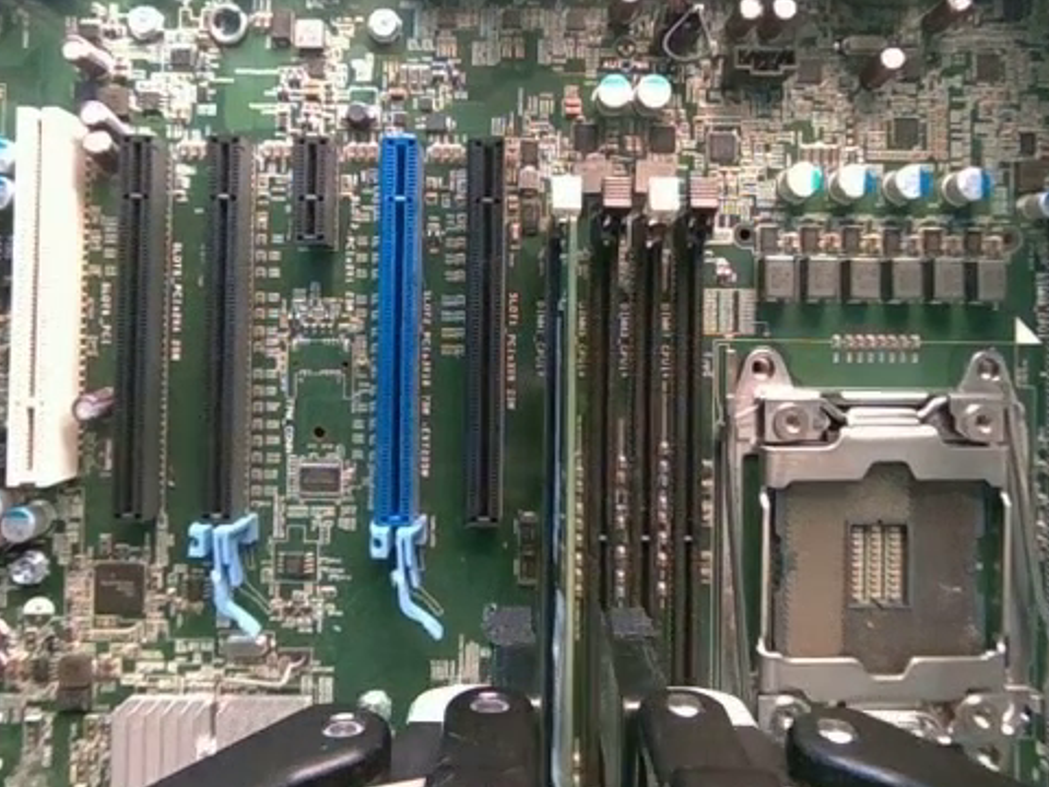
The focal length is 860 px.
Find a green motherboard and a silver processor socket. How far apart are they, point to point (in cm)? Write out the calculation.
Green motherboard: at (335, 33), depth: about 21.1 cm
Silver processor socket: at (870, 534), depth: about 20.8 cm
Gap across the image: about 17.9 cm
Depth gap = 21.1 - 20.8 = 0.3 cm
Distance = sqrt(gap across the image^2 + depth gap^2) = sqrt(17.9^2 + 0.3^2) = 17.9 cm
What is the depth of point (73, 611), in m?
0.204
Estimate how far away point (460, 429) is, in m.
0.208
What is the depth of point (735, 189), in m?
0.211
